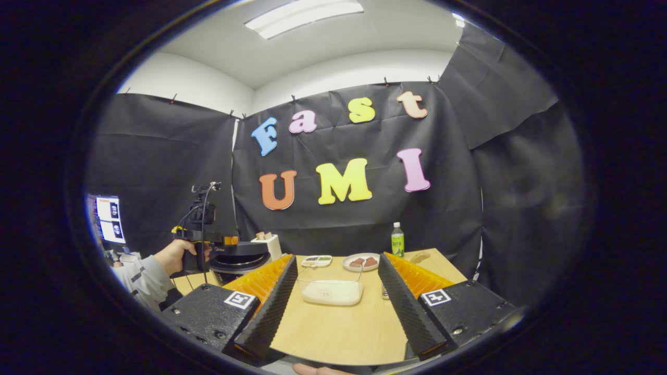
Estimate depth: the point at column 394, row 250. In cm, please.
71.8 cm
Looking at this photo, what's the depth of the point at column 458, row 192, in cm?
83.2 cm
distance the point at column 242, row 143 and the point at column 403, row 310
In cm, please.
154.1 cm
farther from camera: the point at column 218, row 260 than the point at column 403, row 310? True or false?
True
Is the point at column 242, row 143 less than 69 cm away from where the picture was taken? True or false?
False
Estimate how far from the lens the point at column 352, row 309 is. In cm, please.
35.6 cm
